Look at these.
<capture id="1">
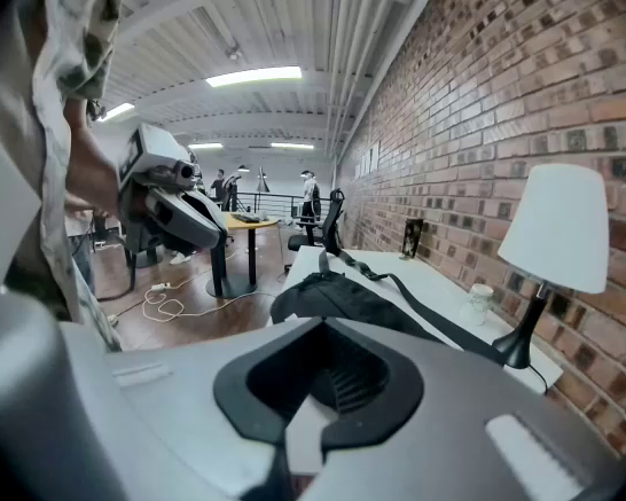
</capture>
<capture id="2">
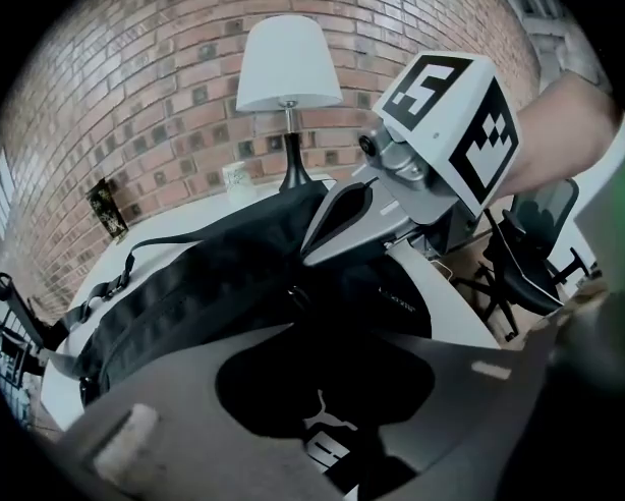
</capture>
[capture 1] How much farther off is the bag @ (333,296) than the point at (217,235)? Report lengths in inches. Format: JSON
{"estimate_in": 7.7}

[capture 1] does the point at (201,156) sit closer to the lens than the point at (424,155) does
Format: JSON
{"estimate": false}

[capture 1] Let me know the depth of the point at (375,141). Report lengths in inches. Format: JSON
{"estimate_in": 62.1}

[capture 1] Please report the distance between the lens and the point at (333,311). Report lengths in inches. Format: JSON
{"estimate_in": 12.8}

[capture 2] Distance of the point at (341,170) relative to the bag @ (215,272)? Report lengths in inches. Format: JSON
{"estimate_in": 19.4}

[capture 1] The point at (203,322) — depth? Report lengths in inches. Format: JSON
{"estimate_in": 49.1}

